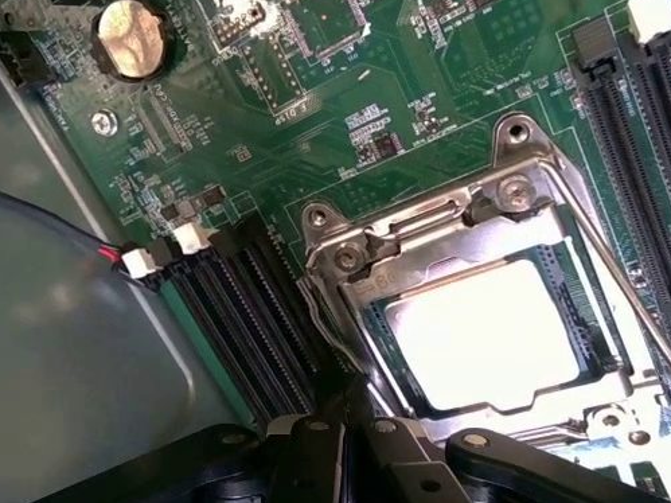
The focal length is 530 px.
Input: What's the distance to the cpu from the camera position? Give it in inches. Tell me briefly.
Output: Maybe 5.6 inches.
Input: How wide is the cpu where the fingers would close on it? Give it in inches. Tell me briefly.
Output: Somewhere near 1.7 inches.
